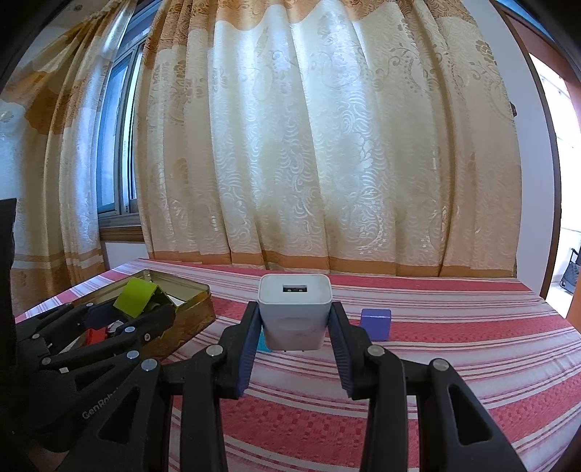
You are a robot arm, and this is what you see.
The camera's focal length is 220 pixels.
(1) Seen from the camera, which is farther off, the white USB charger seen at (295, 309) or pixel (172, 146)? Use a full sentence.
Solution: Between the white USB charger seen at (295, 309) and pixel (172, 146), the object deeper in the scene is pixel (172, 146).
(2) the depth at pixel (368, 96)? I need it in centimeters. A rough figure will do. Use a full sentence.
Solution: In camera coordinates, pixel (368, 96) has a depth of 35 centimeters.
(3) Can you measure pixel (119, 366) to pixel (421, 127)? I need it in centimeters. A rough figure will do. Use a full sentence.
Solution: From pixel (119, 366) to pixel (421, 127) it is 53 centimeters.
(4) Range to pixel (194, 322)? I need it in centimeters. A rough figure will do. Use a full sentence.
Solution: Pixel (194, 322) sits 28 centimeters from the camera.
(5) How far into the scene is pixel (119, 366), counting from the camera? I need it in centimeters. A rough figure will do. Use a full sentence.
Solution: In this image, the depth of pixel (119, 366) is roughly 6 centimeters.
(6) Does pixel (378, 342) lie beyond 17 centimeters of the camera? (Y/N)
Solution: Y
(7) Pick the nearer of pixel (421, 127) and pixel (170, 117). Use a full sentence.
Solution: Out of pixel (421, 127) and pixel (170, 117), closest to the camera is pixel (421, 127).
